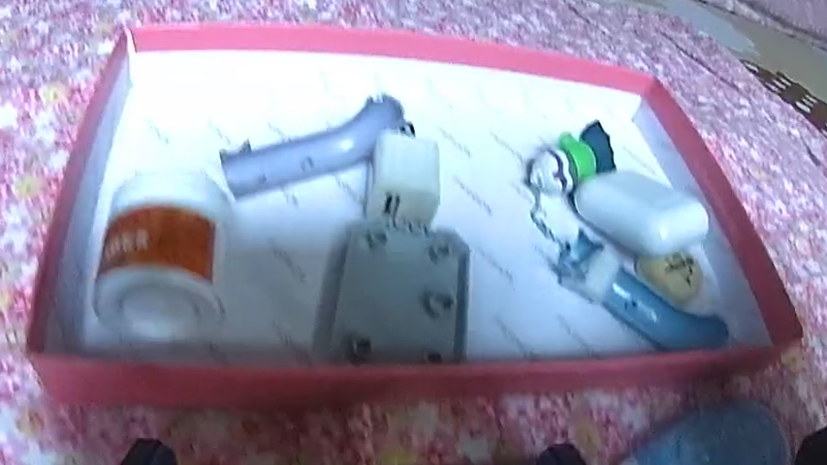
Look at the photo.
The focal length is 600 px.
Query: Which side of the white bottle @ (637, 211), right or left from the camera's view, is farther from the white charger @ (405, 163) for a hand to reach in?
A) left
B) right
Result: B
Query: From which side should air be blown at the pink box @ (87, 382) to move it away from the photo's middle, left or right?
A) left
B) right
Result: B
Query: If the white bottle @ (637, 211) were moved halfway toward the white charger @ (405, 163), would it then be right of the white charger @ (405, 163) in the camera's view?
A) no
B) yes
Result: B
